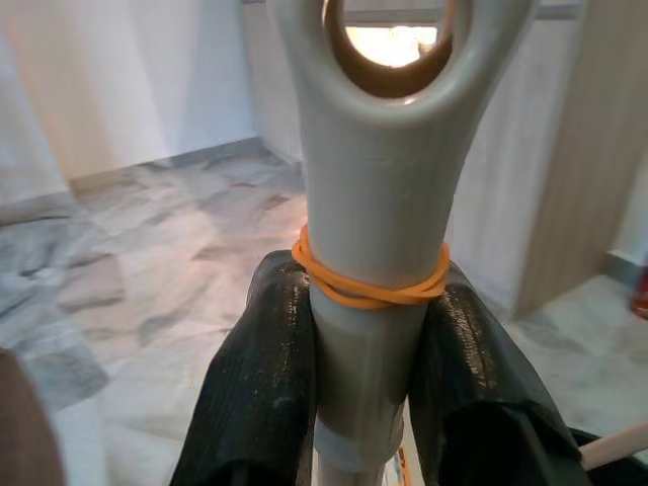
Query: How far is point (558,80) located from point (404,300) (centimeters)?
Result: They're about 97.7 centimeters apart.
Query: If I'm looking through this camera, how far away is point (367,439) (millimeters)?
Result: The depth is 87 millimeters.
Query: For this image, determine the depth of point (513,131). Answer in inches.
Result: 37.9 inches from the camera.
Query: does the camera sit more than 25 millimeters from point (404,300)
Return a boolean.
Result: true
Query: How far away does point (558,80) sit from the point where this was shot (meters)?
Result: It's 0.849 meters away.
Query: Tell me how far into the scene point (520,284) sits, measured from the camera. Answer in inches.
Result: I'd say 43.2 inches.
